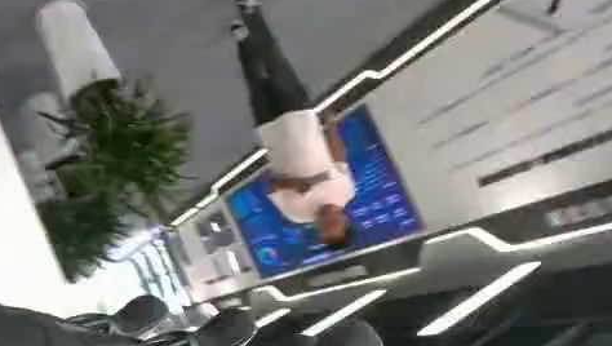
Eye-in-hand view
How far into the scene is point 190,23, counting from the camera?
about 3.23 metres

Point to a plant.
109,171

